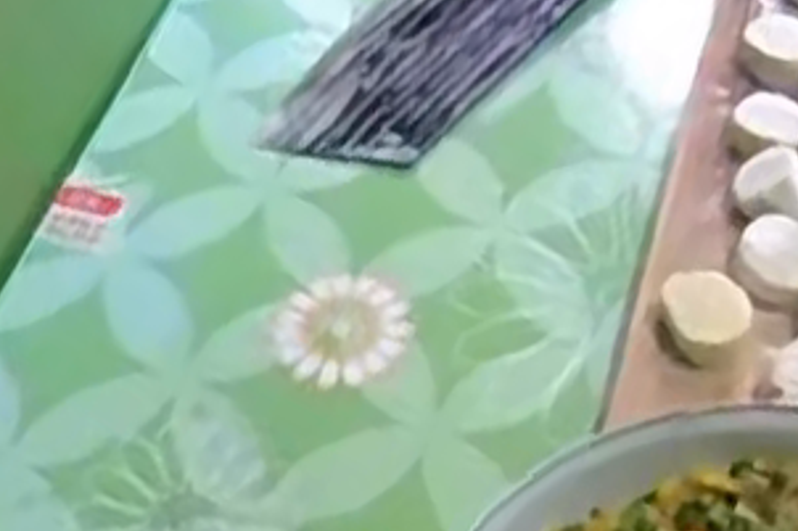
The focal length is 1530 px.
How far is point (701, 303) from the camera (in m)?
0.530
